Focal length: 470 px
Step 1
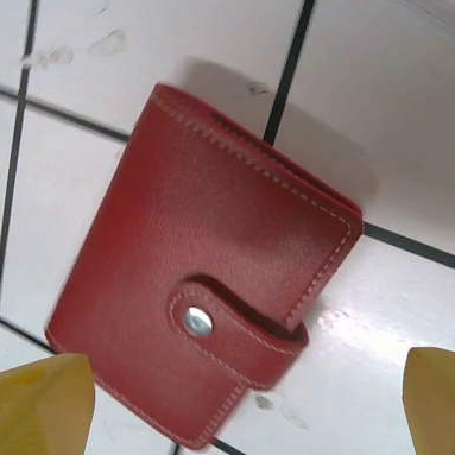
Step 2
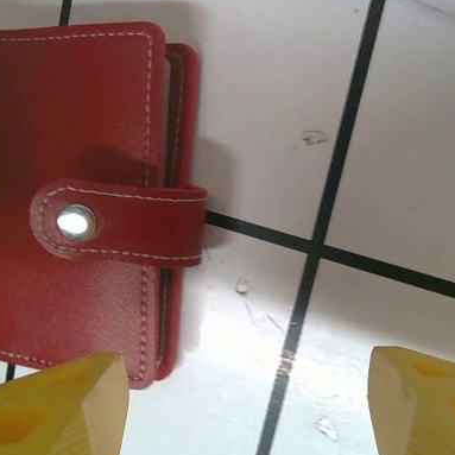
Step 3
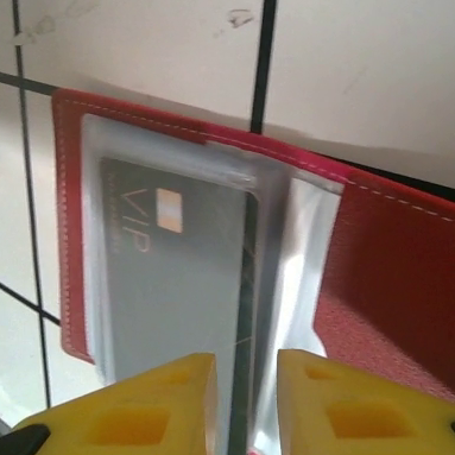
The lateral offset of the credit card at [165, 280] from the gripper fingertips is 22 millimetres left.
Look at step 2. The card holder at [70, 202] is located 61 millimetres from the end effector's fingertips.
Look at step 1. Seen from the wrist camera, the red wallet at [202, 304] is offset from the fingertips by 12 millimetres left.
